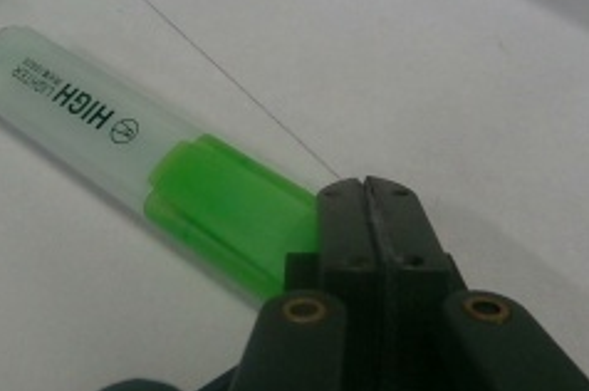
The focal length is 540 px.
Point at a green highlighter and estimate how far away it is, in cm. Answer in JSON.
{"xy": [216, 199], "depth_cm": 11.2}
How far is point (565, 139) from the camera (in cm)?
11.9
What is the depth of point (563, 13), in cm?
13.5
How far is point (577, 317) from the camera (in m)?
0.102
